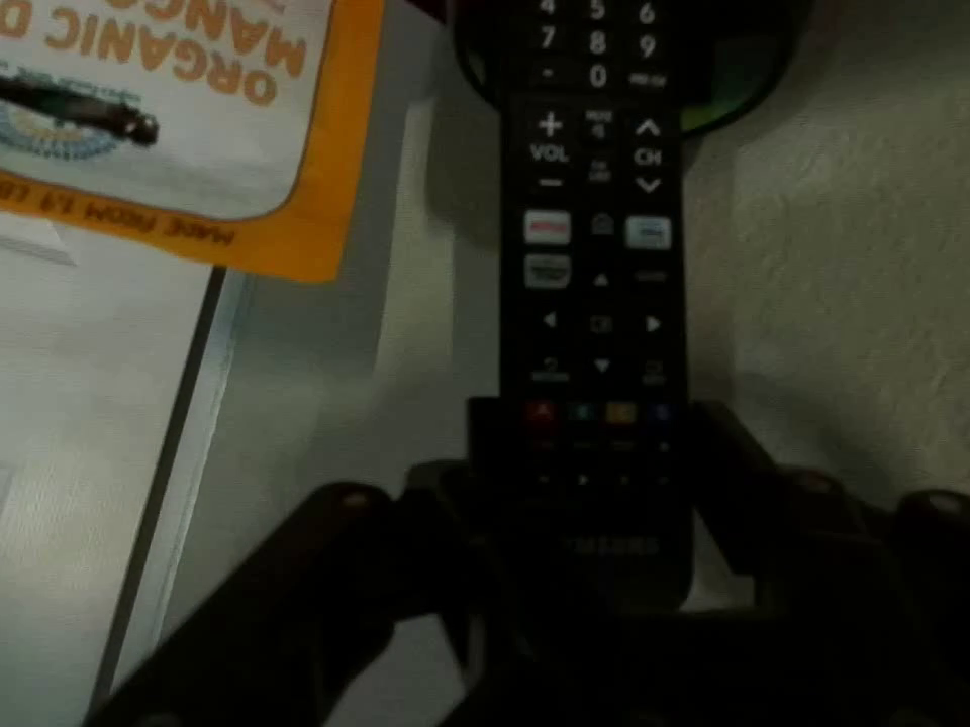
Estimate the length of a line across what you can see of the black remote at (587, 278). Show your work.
Real size ≈ 4.1 cm
Edge pixels: (501, 280), (683, 277)
Size in the image = √((683 - 501)² + (280 - 277)²) = 182 px
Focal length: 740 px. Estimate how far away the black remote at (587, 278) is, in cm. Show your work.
Distance from the camera = focal length · real size / size in the image = 740 · 4.1 / 182 = 16.7 cm
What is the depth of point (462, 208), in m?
0.386
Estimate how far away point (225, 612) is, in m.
0.091
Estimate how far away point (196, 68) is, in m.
0.187
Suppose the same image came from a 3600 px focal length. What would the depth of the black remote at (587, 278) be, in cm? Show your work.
Distance from the camera = focal length · real size / size in the image = 3600 · 4.1 / 182 = 81.1 cm
